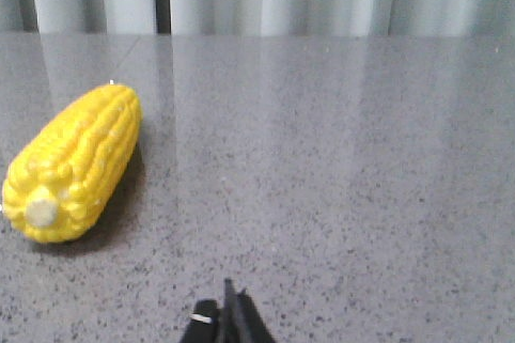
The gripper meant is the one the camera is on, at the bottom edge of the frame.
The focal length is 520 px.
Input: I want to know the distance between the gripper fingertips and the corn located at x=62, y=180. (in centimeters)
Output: 15.1 cm
